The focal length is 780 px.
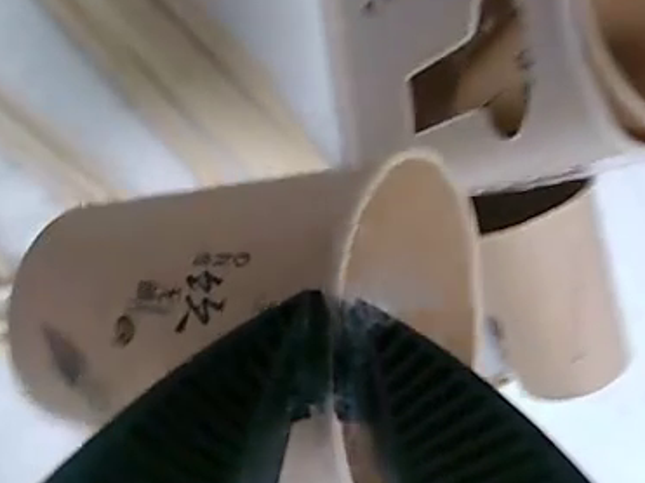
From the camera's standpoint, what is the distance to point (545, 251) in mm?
304

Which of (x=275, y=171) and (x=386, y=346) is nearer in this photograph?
(x=386, y=346)

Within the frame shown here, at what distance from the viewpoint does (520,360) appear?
0.348 metres

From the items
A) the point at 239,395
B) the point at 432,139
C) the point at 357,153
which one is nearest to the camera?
the point at 239,395

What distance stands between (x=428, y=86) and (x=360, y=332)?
0.601ft

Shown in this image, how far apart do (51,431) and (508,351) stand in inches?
7.60

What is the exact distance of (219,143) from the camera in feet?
1.055

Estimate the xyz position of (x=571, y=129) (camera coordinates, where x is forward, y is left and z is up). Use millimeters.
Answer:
(225, -73, 33)

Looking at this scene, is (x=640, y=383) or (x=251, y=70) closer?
(x=251, y=70)

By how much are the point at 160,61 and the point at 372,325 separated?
0.214 m

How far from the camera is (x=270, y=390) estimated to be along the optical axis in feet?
0.370

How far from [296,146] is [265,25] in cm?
5.3

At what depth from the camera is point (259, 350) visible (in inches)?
4.80

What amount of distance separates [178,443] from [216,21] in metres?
0.252

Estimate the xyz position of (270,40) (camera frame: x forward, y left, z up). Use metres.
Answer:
(0.333, 0.022, 0.085)

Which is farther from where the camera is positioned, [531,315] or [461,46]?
[531,315]

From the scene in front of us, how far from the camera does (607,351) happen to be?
1.064ft

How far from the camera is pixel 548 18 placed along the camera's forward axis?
22.0cm

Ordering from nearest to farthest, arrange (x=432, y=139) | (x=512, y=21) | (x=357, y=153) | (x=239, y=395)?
1. (x=239, y=395)
2. (x=512, y=21)
3. (x=432, y=139)
4. (x=357, y=153)

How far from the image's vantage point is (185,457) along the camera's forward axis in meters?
0.098

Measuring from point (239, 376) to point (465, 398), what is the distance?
0.107 ft

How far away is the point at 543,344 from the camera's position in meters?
0.329

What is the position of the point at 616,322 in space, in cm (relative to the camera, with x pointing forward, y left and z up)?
(32.4, -12.4, -3.4)
